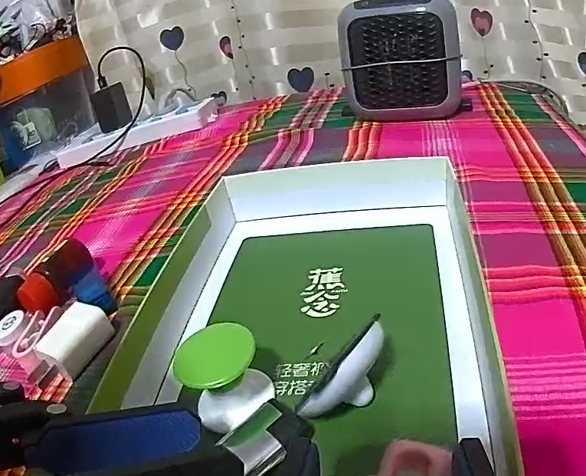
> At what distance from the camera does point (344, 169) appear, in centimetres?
29.3 cm
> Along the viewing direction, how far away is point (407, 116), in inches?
18.2 in
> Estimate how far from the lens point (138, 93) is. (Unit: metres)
0.867 m
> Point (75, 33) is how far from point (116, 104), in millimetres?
388 mm
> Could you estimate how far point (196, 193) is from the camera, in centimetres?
40.9 cm
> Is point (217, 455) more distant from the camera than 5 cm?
yep
